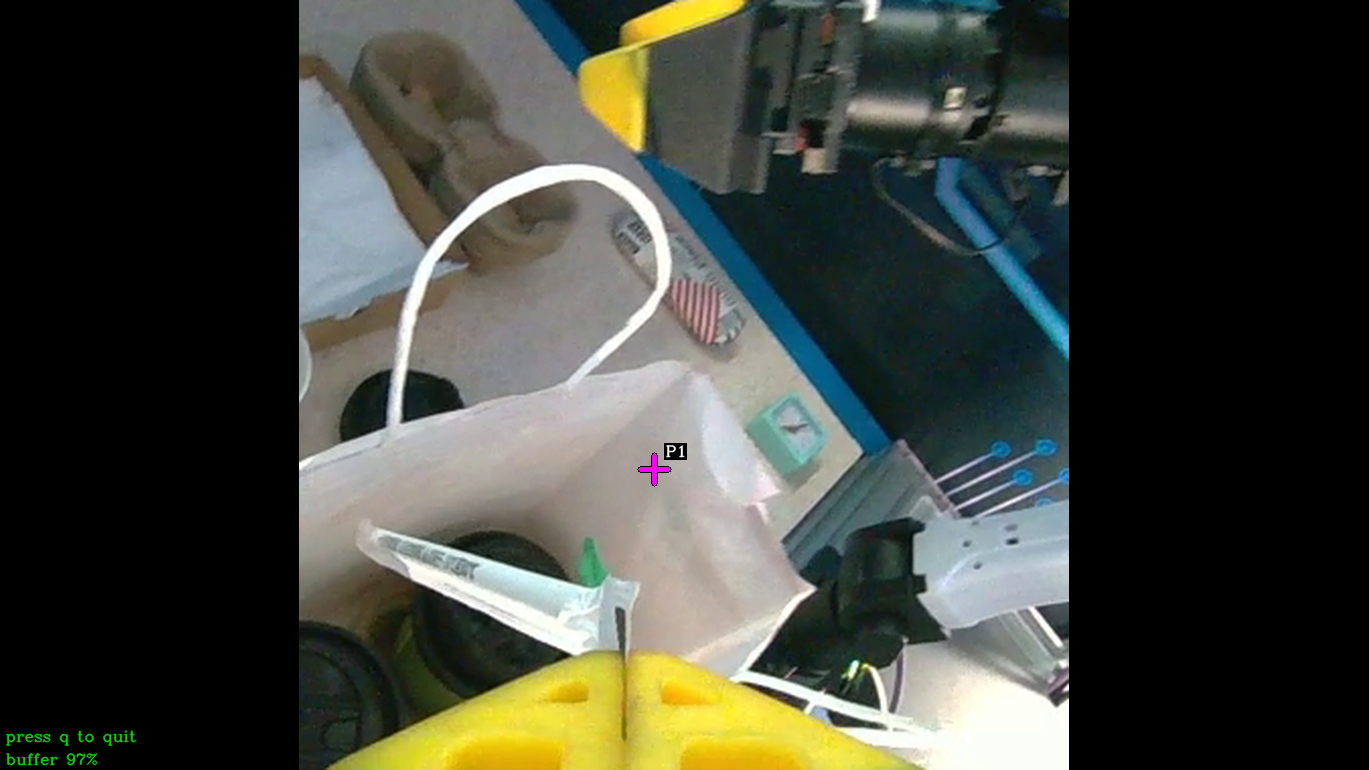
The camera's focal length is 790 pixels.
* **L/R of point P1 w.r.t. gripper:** right
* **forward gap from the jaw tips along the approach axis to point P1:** 256 mm
